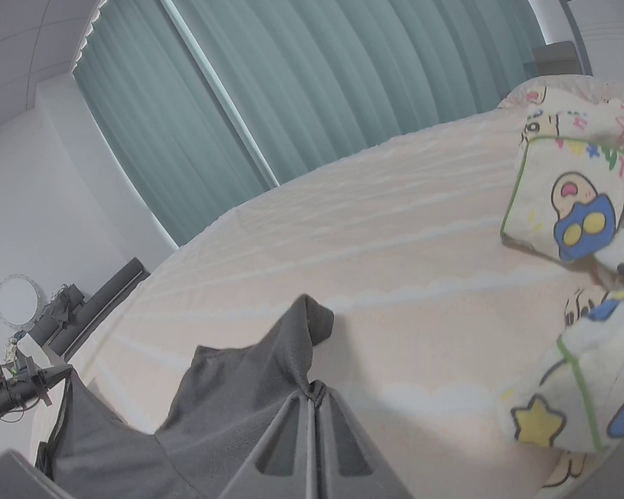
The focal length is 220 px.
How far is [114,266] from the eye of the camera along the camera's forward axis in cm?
171.7

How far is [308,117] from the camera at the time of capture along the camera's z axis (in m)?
1.210

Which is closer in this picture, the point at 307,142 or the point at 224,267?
the point at 224,267

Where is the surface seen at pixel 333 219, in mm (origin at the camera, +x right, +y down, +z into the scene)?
(34, -47, 343)

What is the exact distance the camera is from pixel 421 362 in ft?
0.335

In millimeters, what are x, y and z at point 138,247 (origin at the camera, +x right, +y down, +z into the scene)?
(-1803, -63, 1926)

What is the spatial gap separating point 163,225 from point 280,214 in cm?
222.6

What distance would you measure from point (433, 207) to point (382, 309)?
15.4cm

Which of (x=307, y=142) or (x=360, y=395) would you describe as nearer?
(x=360, y=395)

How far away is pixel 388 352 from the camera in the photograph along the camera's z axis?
117mm

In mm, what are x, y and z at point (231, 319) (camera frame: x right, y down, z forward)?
(-92, 79, 233)

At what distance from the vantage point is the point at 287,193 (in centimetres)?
80.5

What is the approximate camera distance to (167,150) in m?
1.585

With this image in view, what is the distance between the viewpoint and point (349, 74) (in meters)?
1.009

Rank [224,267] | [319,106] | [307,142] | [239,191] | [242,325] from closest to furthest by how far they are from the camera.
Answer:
[242,325]
[224,267]
[319,106]
[307,142]
[239,191]

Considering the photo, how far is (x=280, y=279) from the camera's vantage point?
0.851 ft

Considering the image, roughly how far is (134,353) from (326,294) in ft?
1.204

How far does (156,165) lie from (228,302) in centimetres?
208.6

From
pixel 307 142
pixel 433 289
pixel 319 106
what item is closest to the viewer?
pixel 433 289

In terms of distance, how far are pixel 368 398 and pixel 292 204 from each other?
1.744 ft

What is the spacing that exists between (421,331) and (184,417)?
0.584ft

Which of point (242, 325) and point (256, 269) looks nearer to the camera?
point (242, 325)

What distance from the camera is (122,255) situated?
179.6cm
